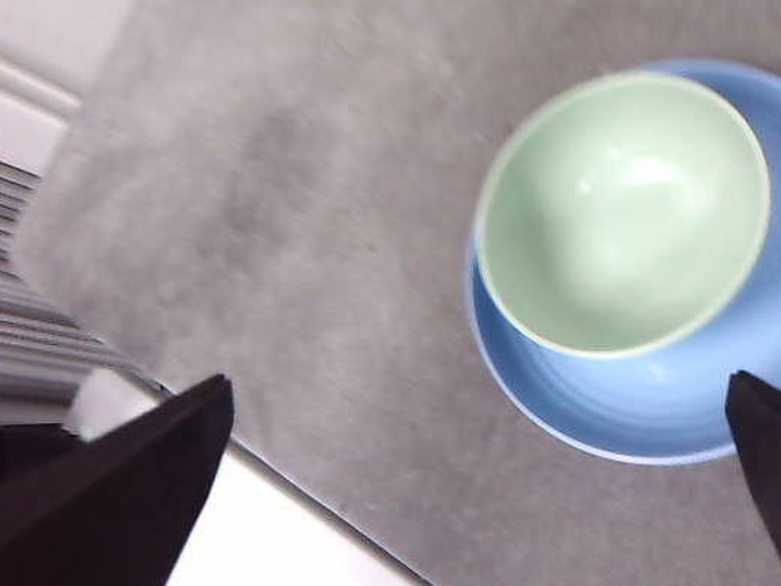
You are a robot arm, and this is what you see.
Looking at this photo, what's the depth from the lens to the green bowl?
36.4cm
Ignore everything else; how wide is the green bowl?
13.5cm
